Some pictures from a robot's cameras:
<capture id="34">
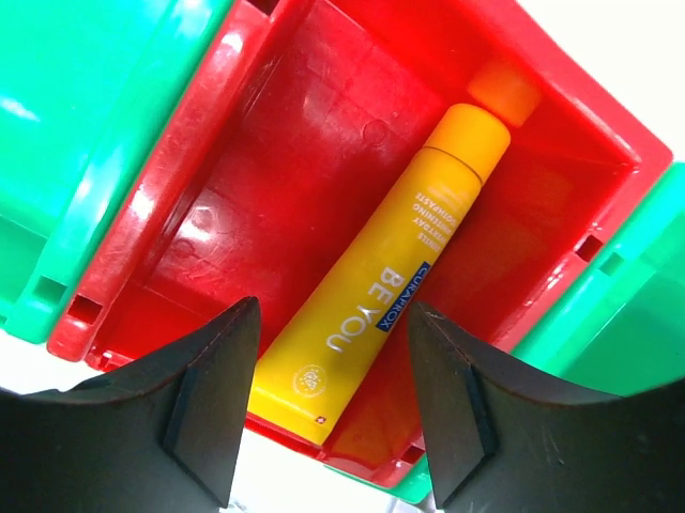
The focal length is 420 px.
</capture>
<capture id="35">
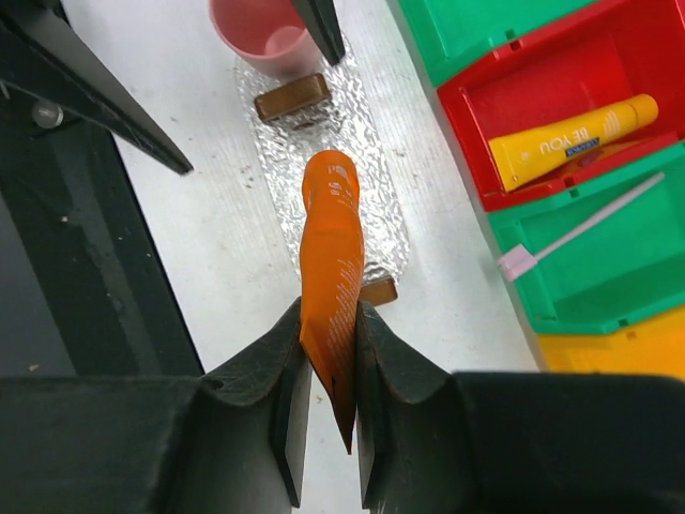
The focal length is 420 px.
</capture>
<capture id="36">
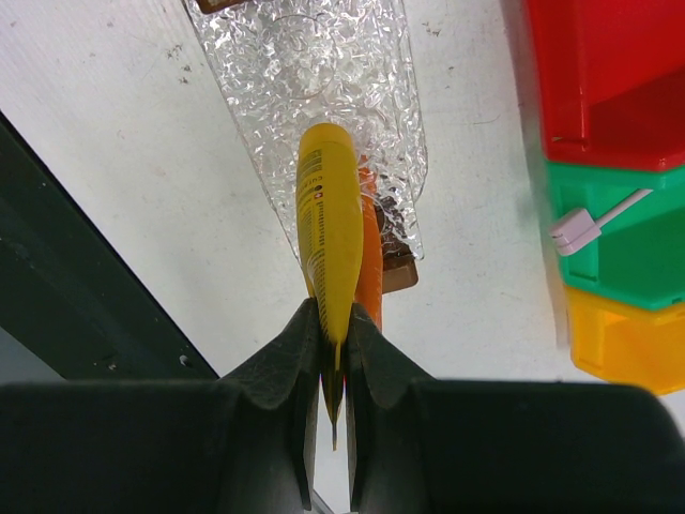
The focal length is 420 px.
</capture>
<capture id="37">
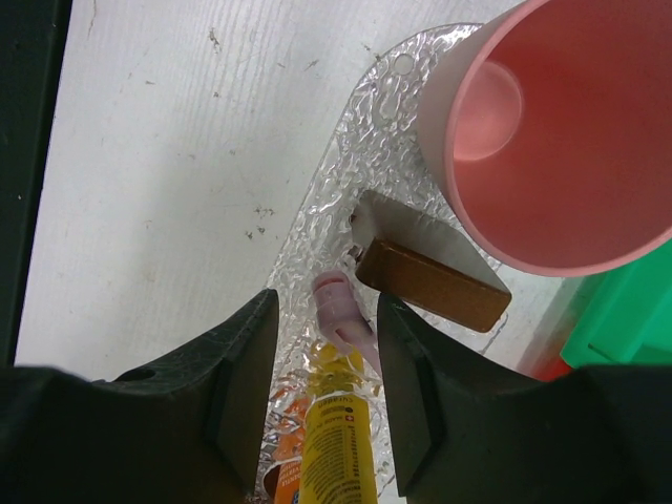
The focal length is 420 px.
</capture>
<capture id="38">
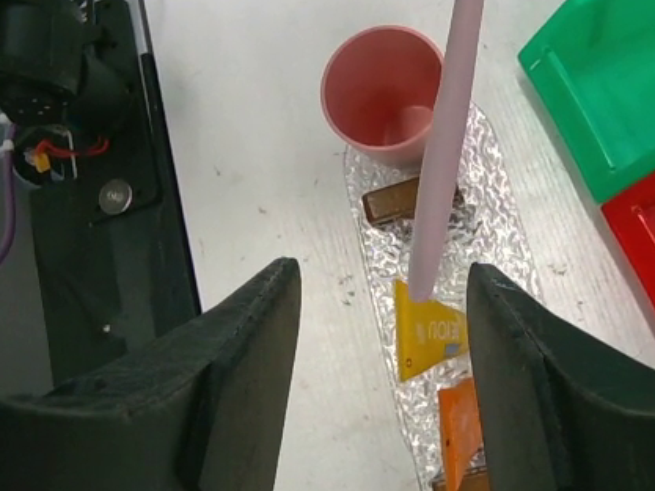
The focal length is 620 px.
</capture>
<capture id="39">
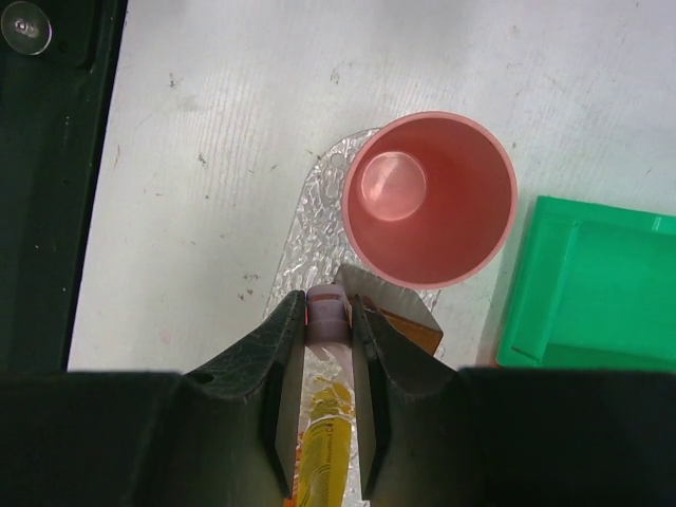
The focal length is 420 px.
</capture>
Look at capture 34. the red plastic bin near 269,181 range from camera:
178 millimetres
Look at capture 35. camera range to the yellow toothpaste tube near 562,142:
354 millimetres
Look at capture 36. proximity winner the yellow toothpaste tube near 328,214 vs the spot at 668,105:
The yellow toothpaste tube near 328,214
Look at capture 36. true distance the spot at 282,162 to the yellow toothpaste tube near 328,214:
76 millimetres
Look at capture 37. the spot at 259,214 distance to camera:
229 millimetres
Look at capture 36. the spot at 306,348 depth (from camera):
97 millimetres
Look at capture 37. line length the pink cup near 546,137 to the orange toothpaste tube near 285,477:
204 millimetres
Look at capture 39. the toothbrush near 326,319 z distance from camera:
137 millimetres
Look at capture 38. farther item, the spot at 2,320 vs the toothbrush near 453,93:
The spot at 2,320
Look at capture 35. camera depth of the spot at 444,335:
423 millimetres
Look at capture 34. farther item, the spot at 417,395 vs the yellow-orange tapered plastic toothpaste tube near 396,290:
The yellow-orange tapered plastic toothpaste tube near 396,290
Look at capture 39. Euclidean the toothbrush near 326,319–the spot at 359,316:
21 millimetres
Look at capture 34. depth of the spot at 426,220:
157 millimetres
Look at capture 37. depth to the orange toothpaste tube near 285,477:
205 millimetres
